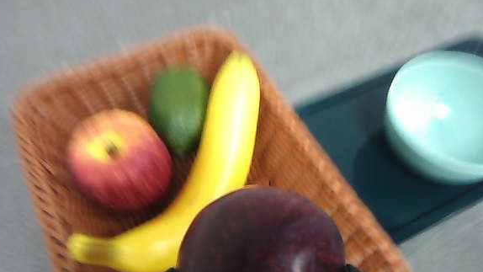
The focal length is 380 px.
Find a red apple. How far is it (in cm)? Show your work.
Position in the image: (119, 158)
Edge pixels: (81, 190), (156, 134)
Apparent size = √((156 - 81)² + (190 - 134)²) = 94 px
Real size ≈ 6.4 cm
Distance = focal length · real size / apparent size = 380 · 6.4 / 94 = 25.9 cm
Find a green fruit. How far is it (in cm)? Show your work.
Position in the image: (178, 109)
Edge pixels: (148, 107), (204, 116)
Apparent size = √((204 - 148)² + (116 - 107)²) = 57 px
Real size ≈ 4.6 cm
Distance = focal length · real size / apparent size = 380 · 4.6 / 57 = 30.7 cm
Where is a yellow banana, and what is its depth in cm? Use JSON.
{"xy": [202, 173], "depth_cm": 28.3}
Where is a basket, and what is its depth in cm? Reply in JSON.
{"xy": [339, 210], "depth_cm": 26.9}
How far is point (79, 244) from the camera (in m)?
0.225
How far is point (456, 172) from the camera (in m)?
0.307
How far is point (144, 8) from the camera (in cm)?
45.0
